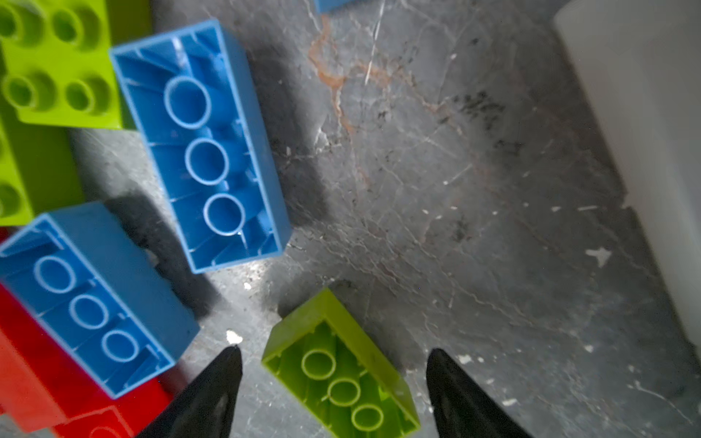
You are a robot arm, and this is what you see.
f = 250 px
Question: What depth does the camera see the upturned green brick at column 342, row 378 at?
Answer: 9.7 cm.

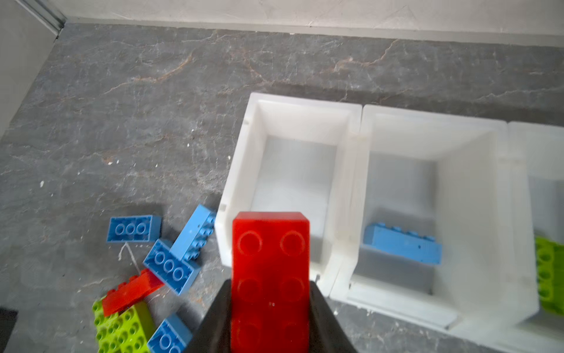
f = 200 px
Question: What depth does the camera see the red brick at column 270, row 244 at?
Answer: 7.6 cm.

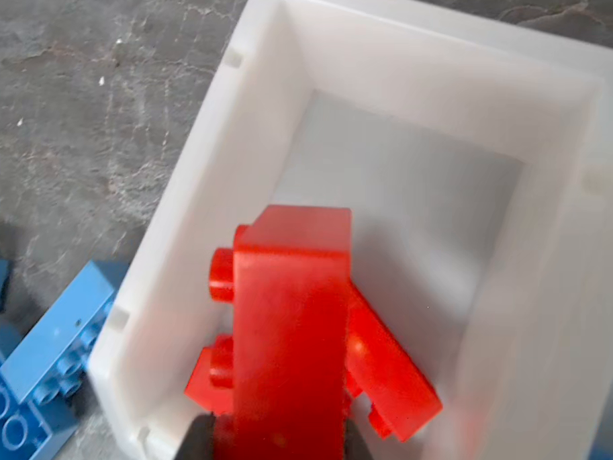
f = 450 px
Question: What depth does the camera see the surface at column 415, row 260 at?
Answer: 20.1 cm.

